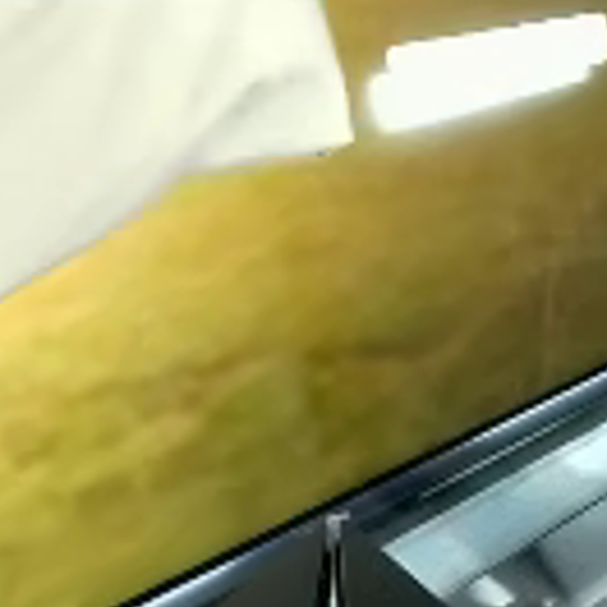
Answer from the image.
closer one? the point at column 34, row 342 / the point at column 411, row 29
point at column 34, row 342
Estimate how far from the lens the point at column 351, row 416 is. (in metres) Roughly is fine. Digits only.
0.55
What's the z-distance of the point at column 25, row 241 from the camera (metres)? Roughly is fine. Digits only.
0.44
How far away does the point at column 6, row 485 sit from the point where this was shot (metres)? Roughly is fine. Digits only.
0.43
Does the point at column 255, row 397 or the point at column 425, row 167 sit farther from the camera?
point at column 425, row 167
